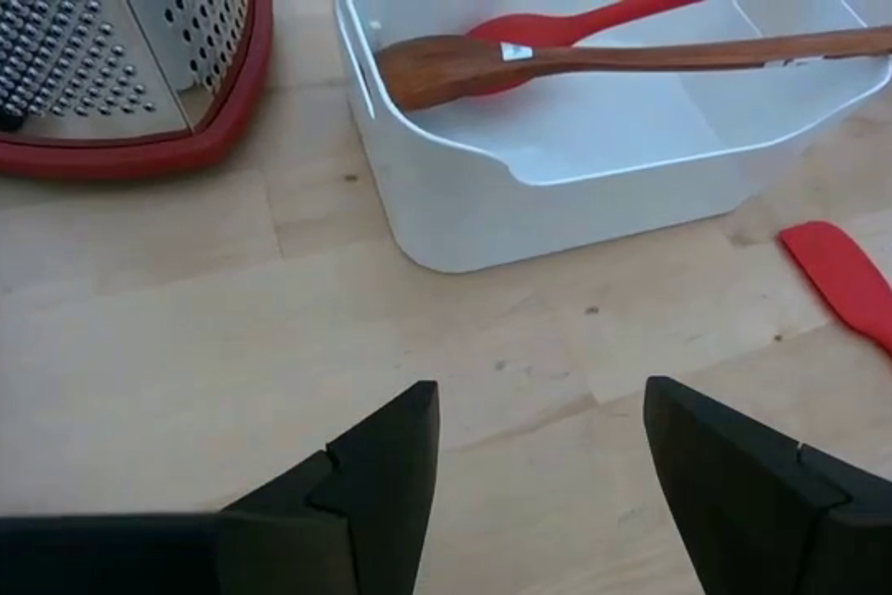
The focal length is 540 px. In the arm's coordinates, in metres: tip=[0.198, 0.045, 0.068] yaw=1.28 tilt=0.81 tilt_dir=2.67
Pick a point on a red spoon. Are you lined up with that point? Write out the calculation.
Red spoon: pixel (526, 30)
Going straight down, the gripper lands at: (471, 462)
Offset right in the image ~ 0.017 m
Offset up in the image ~ 0.185 m
Image right, in the arm's axes = (cos(yaw), sin(yaw)) = (cos(1.28), sin(1.28)) = (0.287, 0.958)
Image up, in the arm's axes = (-sin(yaw), cos(yaw)) = (-0.958, 0.287)
Move = offset right * image right + offset up * image up = 0.017 * (0.287, 0.958) + 0.185 * (-0.958, 0.287) = (-0.172, 0.069) m
Goal = tip + move = (0.198, 0.045) + (-0.172, 0.069) = (0.026, 0.114) m
Length of the move = sqrt((-0.172)**2 + 0.069**2) = 0.185 m
Lined up (within 0.02 m)? 0.185 >= 0.02, so no
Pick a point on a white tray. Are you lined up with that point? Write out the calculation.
White tray: pixel (580, 159)
Going straight down, the gripper lands at: (471, 462)
Offset right in the image ~ 0.052 m
Offset up in the image ~ 0.146 m
Image right, in the arm's axes = (cos(yaw), sin(yaw)) = (cos(1.28), sin(1.28)) = (0.287, 0.958)
Image up, in the arm's axes = (-sin(yaw), cos(yaw)) = (-0.958, 0.287)
Move = offset right * image right + offset up * image up = 0.052 * (0.287, 0.958) + 0.146 * (-0.958, 0.287) = (-0.125, 0.092) m
Goal = tip + move = (0.198, 0.045) + (-0.125, 0.092) = (0.073, 0.137) m
Length of the move = sqrt((-0.125)**2 + 0.092**2) = 0.155 m
Lined up (within 0.02 m)? 0.155 >= 0.02, so no
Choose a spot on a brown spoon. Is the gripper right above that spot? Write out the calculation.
Brown spoon: pixel (438, 68)
Going straight down, the gripper lands at: (471, 462)
Offset right in the image ~ -0.021 m
Offset up in the image ~ 0.161 m
Image right, in the arm's axes = (cos(yaw), sin(yaw)) = (cos(1.28), sin(1.28)) = (0.287, 0.958)
Image up, in the arm's axes = (-sin(yaw), cos(yaw)) = (-0.958, 0.287)
Move = offset right * image right + offset up * image up = -0.021 * (0.287, 0.958) + 0.161 * (-0.958, 0.287) = (-0.160, 0.026) m
Goal = tip + move = (0.198, 0.045) + (-0.160, 0.026) = (0.038, 0.071) m
Length of the move = sqrt((-0.160)**2 + 0.026**2) = 0.162 m
Lined up (within 0.02 m)? 0.162 >= 0.02, so no
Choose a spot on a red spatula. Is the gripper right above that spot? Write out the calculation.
Red spatula: pixel (849, 281)
Going straight down, the gripper lands at: (471, 462)
Offset right in the image ~ 0.179 m
Offset up in the image ~ 0.088 m
Image right, in the arm's axes = (cos(yaw), sin(yaw)) = (cos(1.28), sin(1.28)) = (0.287, 0.958)
Image up, in the arm's axes = (-sin(yaw), cos(yaw)) = (-0.958, 0.287)
Move = offset right * image right + offset up * image up = 0.179 * (0.287, 0.958) + 0.088 * (-0.958, 0.287) = (-0.033, 0.197) m
Goal = tip + move = (0.198, 0.045) + (-0.033, 0.197) = (0.165, 0.242) m
Length of the move = sqrt((-0.033)**2 + 0.197**2) = 0.200 m
Lined up (within 0.02 m)? 0.200 >= 0.02, so no
